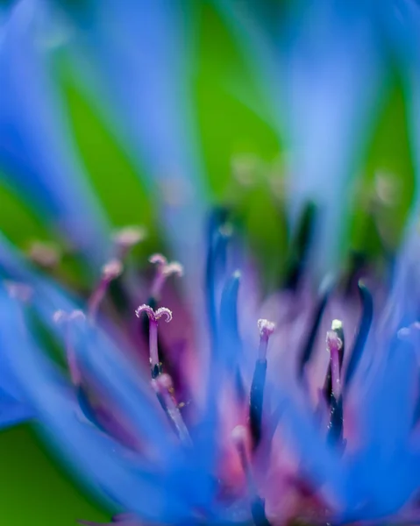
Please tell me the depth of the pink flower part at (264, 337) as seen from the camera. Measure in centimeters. ~10.4 centimeters
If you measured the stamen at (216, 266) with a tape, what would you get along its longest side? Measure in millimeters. ~12 millimeters
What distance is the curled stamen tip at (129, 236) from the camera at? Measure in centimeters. ~12.7 centimeters
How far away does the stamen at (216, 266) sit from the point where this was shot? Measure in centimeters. ~12.1 centimeters
